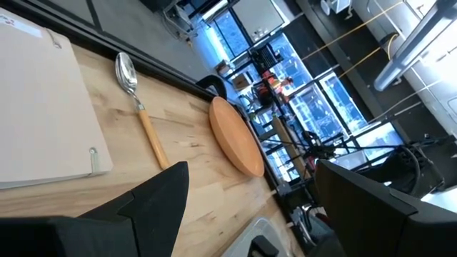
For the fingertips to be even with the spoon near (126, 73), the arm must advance 0.254 m.
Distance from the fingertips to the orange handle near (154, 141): 0.258 m.
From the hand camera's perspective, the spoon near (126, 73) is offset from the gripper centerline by 0.018 m up.
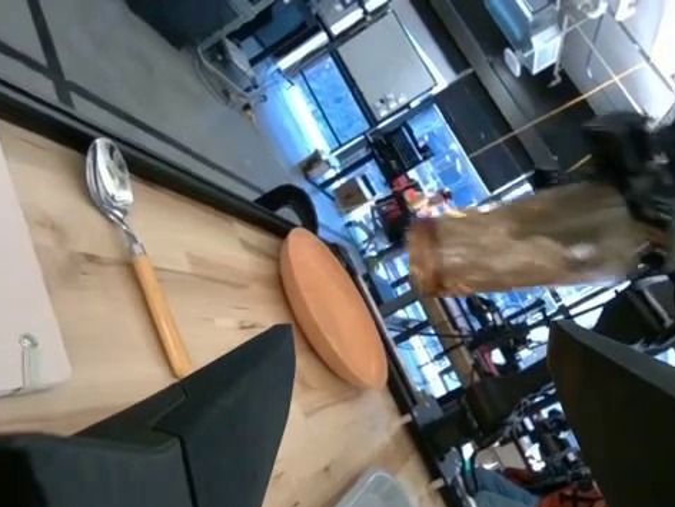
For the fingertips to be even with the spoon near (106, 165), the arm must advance 0.251 m.
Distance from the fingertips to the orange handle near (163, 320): 0.280 m.
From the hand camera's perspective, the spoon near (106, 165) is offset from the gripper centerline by 0.006 m up.
